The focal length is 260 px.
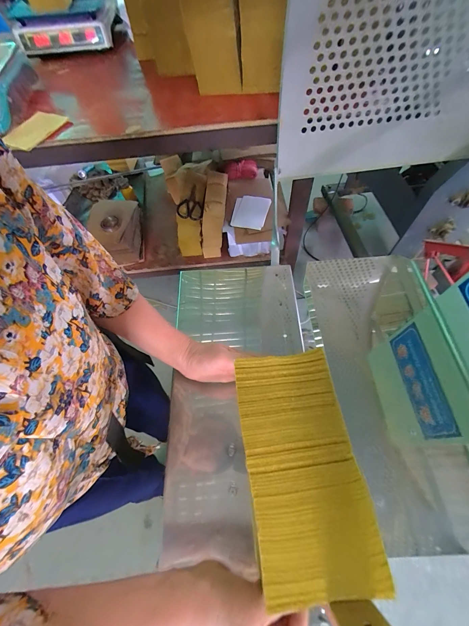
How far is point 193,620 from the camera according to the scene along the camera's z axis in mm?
247

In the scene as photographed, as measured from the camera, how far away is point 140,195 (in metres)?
1.42

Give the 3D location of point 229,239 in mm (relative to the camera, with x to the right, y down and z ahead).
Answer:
(-21, -291, 1036)

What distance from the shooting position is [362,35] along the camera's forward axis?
44.9 centimetres

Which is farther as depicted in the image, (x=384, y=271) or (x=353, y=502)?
(x=384, y=271)

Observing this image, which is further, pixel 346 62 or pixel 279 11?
pixel 279 11

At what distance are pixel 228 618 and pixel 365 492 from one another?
0.18 m

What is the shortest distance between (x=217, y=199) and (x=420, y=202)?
0.85 metres

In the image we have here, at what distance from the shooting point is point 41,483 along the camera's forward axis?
0.20 metres

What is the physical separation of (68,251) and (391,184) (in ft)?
4.44

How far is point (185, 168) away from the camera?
113.9cm

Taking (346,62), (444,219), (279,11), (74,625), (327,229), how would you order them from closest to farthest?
(74,625)
(346,62)
(279,11)
(444,219)
(327,229)

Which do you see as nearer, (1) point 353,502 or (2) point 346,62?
(1) point 353,502

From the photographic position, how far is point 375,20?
0.44 metres

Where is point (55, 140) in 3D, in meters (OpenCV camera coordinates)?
(-0.467, -0.449, 0.682)

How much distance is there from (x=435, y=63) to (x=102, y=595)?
0.94 m

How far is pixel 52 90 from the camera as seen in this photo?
0.87 meters

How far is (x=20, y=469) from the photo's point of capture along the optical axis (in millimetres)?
187

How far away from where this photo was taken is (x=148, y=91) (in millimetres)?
853

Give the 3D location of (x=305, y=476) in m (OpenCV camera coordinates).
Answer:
(0.076, 0.175, 0.280)

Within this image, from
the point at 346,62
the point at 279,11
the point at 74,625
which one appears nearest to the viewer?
the point at 74,625

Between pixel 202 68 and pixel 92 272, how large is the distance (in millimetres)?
684

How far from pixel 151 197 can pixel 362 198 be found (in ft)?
4.17
